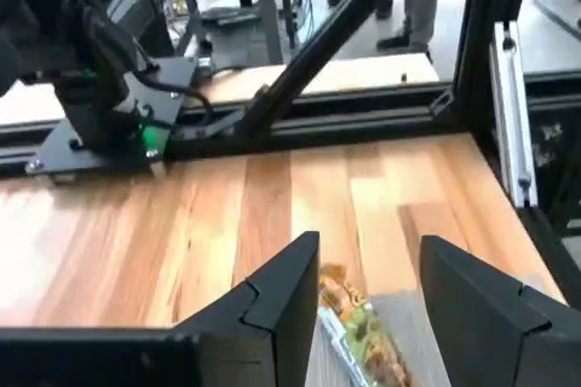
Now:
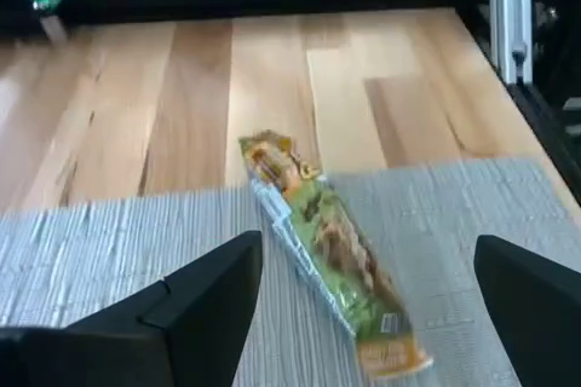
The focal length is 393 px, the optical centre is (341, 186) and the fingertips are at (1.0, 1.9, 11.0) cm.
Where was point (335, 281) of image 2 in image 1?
out of view
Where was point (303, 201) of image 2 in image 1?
[354, 325]
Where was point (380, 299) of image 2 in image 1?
out of view
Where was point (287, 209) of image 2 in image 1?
[342, 330]
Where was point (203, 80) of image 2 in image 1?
[270, 209]
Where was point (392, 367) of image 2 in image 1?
out of view
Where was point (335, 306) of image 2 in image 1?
out of view
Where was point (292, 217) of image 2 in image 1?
[346, 337]
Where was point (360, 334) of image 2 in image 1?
out of view
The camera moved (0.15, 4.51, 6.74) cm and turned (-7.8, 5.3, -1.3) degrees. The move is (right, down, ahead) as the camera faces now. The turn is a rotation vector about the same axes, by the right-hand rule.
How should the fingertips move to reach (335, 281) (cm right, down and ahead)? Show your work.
Match in image 1: out of view, so can't triangulate
Estimated depth ≈ 14.7 cm
Right of the camera = (x - centre x) * depth / focal length = (335 - 341) * 14.7 / 393 = -0.2 cm
Down from the camera = (y - centre y) * depth / focal length = (281 - 186) * 14.7 / 393 = 3.6 cm
Offset = (right, down, depth) - fingertips = (-0.2, 3.6, 14.7) - (1.0, 1.9, 11.0) = (-1.2, 1.7, 3.7) cm
Would closing now pinch that exact spot? no
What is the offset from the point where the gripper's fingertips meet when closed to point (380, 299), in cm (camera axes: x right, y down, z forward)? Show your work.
Match in image 1: out of view, so can't triangulate
Estimated depth ≈ 14.4 cm
Right of the camera = (x - centre x) * depth / focal length = (380 - 341) * 14.4 / 393 = 1.4 cm
Down from the camera = (y - centre y) * depth / focal length = (299 - 186) * 14.4 / 393 = 4.1 cm
Offset = (right, down, depth) - fingertips = (1.4, 4.1, 14.4) - (1.0, 1.9, 11.0) = (0.4, 2.2, 3.4) cm
Would closing now pinch that exact spot? no
